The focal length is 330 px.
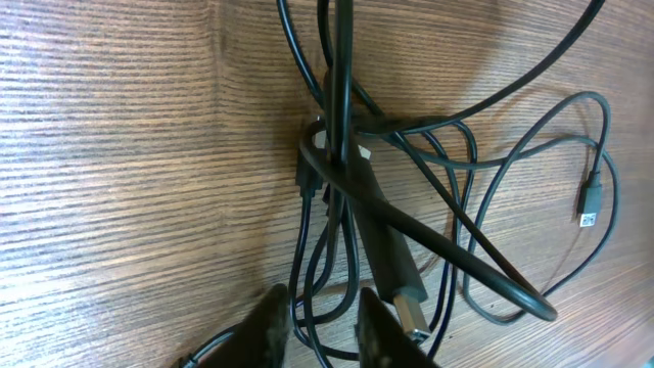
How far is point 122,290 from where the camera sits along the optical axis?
0.120m

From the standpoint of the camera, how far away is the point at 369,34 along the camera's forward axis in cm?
13.7

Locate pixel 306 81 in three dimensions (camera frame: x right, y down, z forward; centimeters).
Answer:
(-0.8, -4.0, 12.8)

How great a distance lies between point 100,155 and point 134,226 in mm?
27

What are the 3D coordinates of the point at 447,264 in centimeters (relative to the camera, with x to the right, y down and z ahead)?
(7.6, 5.1, 21.2)

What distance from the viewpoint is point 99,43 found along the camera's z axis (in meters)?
0.096

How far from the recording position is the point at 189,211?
12.3cm

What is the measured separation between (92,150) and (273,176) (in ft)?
0.201

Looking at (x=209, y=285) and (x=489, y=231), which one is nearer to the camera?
(x=209, y=285)

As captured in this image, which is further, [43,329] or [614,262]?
[614,262]

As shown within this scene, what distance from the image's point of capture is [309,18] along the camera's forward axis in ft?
0.403

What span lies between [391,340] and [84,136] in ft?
0.343

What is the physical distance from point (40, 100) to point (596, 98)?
1.021ft

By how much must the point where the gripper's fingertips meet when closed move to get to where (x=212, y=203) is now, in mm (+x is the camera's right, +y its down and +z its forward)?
(-43, -27, 31)

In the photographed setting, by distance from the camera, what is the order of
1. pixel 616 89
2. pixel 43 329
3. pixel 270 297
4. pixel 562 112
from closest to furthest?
pixel 270 297
pixel 43 329
pixel 562 112
pixel 616 89

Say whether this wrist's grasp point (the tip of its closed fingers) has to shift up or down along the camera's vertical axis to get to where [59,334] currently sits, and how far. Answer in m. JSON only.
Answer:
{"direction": "down", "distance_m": 0.018}

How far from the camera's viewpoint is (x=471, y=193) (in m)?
0.203

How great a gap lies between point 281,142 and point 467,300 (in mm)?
186

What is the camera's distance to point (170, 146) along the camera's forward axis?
0.113m

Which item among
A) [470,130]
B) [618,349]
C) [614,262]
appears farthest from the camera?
[618,349]

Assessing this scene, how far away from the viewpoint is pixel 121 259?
0.382 ft

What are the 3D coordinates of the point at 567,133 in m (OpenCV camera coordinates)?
(0.173, -0.037, 0.236)

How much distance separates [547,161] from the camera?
23.5 centimetres

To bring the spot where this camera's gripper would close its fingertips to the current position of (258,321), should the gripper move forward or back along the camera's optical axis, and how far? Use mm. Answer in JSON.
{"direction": "back", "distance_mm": 25}

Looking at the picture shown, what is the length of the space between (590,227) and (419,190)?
238 mm

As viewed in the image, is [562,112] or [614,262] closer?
[562,112]

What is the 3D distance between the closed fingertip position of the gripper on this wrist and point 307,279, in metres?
0.051
